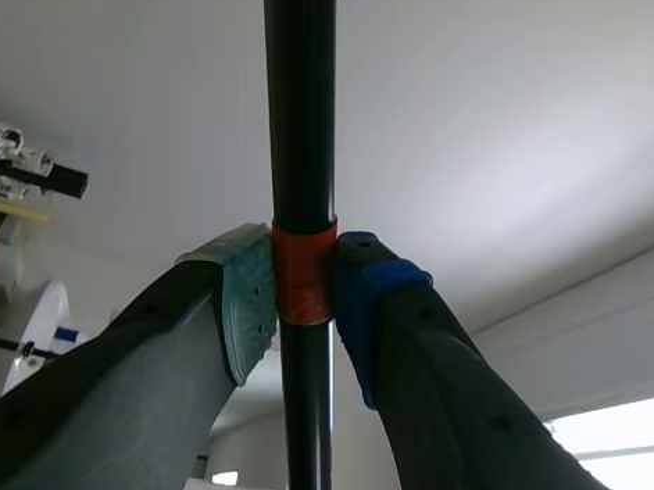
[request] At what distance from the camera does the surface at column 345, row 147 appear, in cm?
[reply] Close to 155.9 cm.
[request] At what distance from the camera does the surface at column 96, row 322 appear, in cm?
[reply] Close to 239.6 cm.
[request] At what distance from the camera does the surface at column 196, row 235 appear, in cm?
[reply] Close to 216.3 cm.
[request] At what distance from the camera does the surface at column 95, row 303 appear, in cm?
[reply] Close to 240.5 cm.
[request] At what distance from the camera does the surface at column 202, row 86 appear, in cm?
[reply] Close to 142.5 cm.
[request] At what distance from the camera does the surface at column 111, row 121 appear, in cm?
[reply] Close to 160.9 cm.
